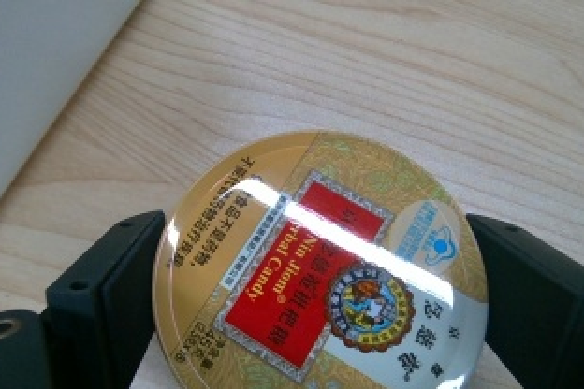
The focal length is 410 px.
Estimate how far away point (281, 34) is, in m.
0.141
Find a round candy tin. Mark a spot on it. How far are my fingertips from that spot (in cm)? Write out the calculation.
Where the fingertips would meet: pixel (310, 248), depth ≈ 11.2 cm
Round candy tin: pixel (321, 307), depth ≈ 7.7 cm
Ahead = object depth - fingertip depth = 7.7 - 11.2 = -3.5 cm
Right of the fingertips ≈ -0.1 cm
Down from the fingertips ≈ 0.9 cm
Straight-line distance = √(ahead² + right² + down²) = √((-3.5)² + (-0.1)² + 0.9²) = 3.6 cm
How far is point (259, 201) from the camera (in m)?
0.082
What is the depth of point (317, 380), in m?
0.073
